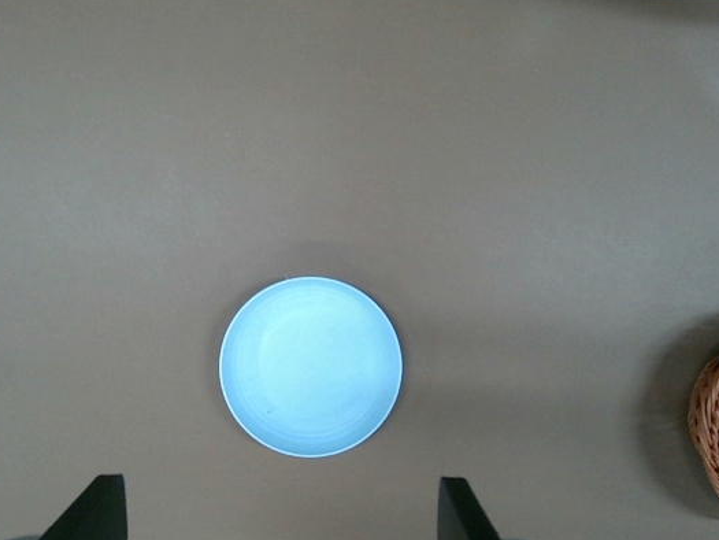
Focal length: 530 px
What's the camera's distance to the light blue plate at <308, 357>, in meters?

0.594 m

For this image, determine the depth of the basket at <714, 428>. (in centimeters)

55.3 cm

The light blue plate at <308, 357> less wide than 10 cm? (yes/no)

No

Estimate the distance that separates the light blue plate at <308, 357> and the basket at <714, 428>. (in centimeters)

43.5 cm

